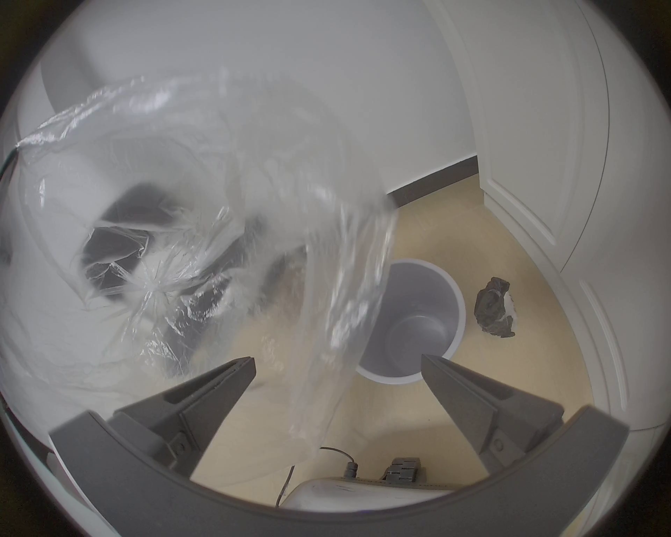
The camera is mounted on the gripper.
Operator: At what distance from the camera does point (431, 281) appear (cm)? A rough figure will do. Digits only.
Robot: 33
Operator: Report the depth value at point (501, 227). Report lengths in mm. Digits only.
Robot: 470
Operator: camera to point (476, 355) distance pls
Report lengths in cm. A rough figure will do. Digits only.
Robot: 35
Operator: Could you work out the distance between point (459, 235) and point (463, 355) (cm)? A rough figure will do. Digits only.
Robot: 40
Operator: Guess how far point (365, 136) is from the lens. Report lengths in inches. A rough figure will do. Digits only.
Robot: 22
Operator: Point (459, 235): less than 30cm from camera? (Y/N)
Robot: N.
